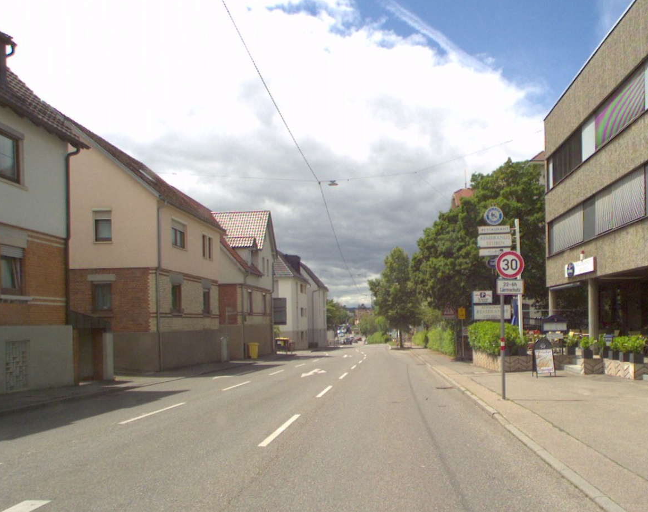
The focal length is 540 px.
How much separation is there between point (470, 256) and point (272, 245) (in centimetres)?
2326

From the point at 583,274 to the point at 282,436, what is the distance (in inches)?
639

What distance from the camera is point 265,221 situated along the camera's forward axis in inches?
1734

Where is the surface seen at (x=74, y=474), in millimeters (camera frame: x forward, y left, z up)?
(6143, 2742, -2419)

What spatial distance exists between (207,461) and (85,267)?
20226 millimetres

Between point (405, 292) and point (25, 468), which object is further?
point (405, 292)

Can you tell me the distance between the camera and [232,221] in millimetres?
44425

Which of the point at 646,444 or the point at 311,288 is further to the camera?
the point at 311,288

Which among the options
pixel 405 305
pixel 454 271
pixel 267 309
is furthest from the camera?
pixel 405 305

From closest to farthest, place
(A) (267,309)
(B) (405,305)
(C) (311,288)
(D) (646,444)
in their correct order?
(D) (646,444) < (A) (267,309) < (B) (405,305) < (C) (311,288)

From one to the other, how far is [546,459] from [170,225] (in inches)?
892

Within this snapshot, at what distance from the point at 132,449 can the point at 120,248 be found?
18.0 metres

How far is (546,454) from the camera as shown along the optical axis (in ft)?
20.4

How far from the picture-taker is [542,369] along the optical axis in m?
15.7

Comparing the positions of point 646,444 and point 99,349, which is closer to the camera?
point 646,444

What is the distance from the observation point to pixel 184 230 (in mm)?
28023

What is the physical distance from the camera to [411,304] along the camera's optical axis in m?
57.3

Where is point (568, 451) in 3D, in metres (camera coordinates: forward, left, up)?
(6.27, -3.10, -2.42)

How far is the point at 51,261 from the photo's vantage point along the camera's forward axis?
685 inches

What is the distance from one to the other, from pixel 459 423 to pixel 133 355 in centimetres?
1848

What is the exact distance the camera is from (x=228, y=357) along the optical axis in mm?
33644

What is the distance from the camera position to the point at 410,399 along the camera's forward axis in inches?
490

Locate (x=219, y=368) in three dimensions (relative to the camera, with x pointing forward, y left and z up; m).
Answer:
(26.43, 4.88, -5.43)
